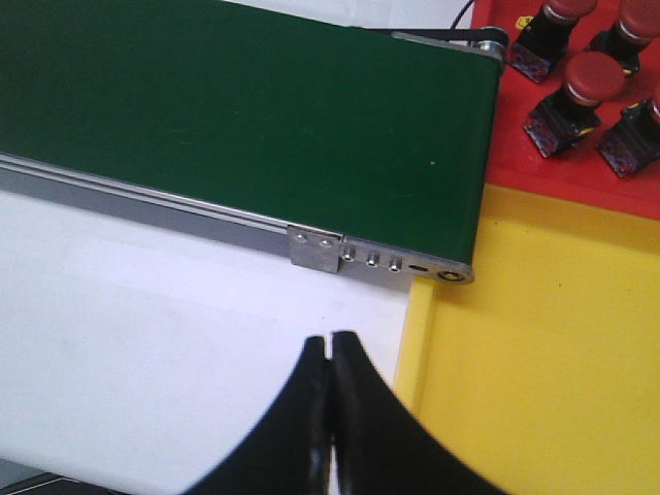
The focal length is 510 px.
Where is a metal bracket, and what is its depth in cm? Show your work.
Pixel: (312, 248)
Edge pixels: (288, 244), (338, 254)
Size in the image = √((338 − 288)² + (254 − 244)²) = 51 px
Real size ≈ 3.3 cm
Depth = focal length × real size / size in the image = 510 × 3.3 / 51 = 33.0 cm
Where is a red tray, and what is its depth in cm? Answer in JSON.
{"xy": [579, 175], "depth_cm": 39.0}
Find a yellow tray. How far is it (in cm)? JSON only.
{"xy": [530, 363], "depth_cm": 33.9}
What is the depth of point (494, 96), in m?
0.336
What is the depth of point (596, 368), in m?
0.339
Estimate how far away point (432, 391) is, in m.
0.332
